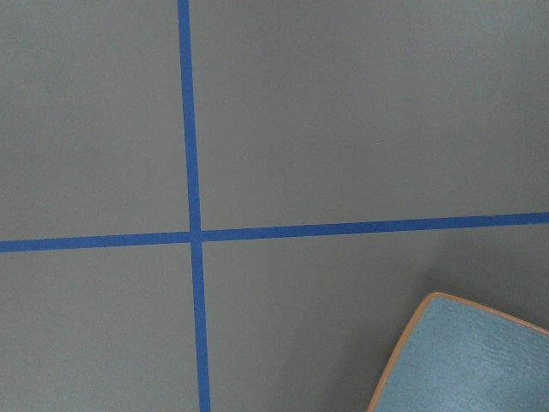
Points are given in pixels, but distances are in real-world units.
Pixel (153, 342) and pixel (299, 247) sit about 16 centimetres from each other.
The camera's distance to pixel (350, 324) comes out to 36 centimetres.
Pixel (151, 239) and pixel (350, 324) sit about 20 centimetres from each other.
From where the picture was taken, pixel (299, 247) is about 36 centimetres away.
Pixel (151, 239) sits 36 centimetres from the camera.
